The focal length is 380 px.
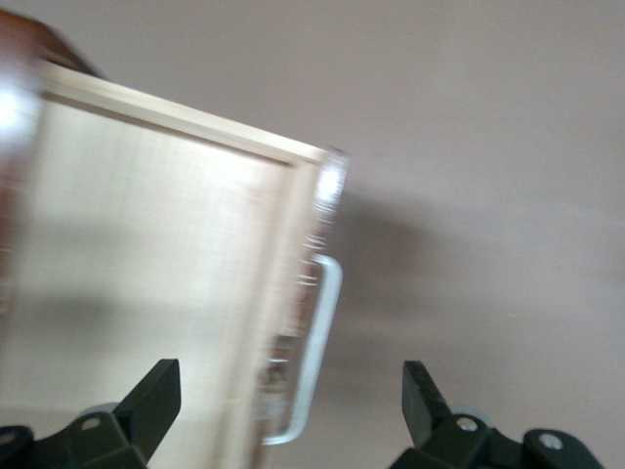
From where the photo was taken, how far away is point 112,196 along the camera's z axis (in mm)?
269

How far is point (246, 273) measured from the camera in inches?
12.51

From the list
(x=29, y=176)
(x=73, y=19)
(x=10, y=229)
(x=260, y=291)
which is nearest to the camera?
(x=10, y=229)

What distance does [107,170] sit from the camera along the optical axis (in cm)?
26.4

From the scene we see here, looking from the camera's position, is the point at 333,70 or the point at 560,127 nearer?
the point at 333,70

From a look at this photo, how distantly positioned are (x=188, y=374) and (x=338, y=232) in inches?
9.13

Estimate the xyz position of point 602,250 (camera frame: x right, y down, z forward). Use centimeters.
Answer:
(40.9, 1.7, 53.6)

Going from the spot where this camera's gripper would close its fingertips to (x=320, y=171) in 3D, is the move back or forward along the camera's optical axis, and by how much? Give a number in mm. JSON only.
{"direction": "forward", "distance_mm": 126}

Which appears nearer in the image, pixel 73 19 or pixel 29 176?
pixel 29 176

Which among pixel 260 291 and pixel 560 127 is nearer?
pixel 260 291

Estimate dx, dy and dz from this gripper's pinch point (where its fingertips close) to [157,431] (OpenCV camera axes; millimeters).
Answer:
(-45, 6, -32)

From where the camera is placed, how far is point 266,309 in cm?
31.1

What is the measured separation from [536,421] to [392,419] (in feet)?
0.73

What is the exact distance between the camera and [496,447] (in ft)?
0.33

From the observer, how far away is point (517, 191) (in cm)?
50.3

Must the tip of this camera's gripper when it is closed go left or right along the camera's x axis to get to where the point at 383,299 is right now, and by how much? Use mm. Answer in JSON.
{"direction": "right", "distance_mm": 96}

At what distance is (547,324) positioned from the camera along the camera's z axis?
1.735ft

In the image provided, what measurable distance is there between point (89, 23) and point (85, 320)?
1.030ft

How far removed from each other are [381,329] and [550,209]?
0.29 m

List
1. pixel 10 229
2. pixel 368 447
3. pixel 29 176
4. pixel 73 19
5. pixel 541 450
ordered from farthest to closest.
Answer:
pixel 368 447 → pixel 73 19 → pixel 29 176 → pixel 10 229 → pixel 541 450

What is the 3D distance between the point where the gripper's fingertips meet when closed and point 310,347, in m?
0.30

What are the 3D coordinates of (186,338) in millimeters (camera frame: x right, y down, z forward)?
(-106, 82, 310)

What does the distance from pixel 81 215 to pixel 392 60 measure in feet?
1.24

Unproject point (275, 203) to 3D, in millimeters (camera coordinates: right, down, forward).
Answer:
(-33, -29, 316)

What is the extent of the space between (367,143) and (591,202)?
0.34 metres

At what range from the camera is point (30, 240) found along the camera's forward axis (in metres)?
0.24

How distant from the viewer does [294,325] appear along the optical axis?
11.35 inches
